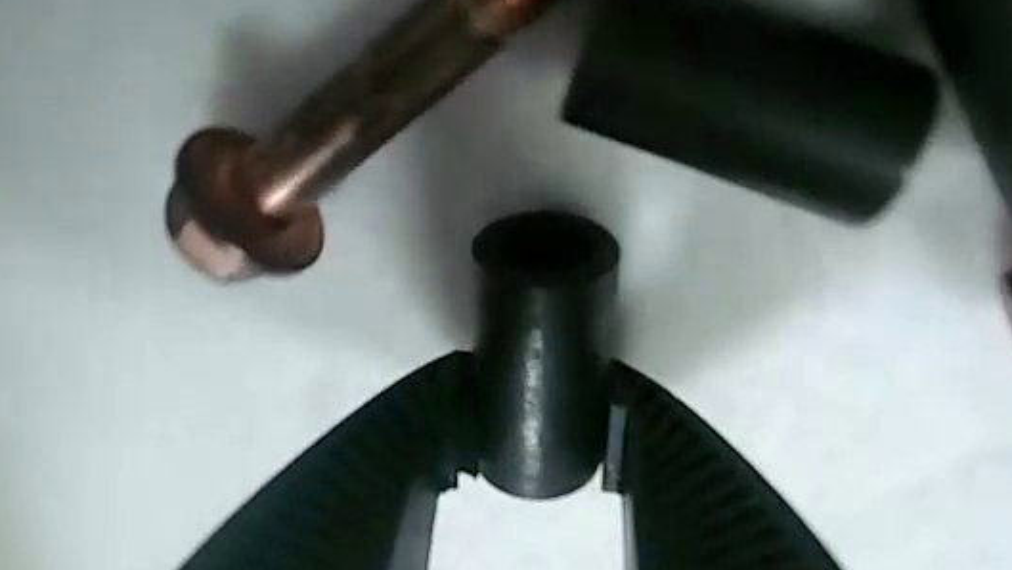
Operator: From this photo, how wide is the small black tubular sleeve seen at (544,320)?
Robot: Close to 0.7 inches.
Operator: If you stretched a string from the flange-headed copper bolt seen at (450,14) straight to the small black tubular sleeve seen at (544,320), how long would it be?
Robot: About 1.4 inches apart.
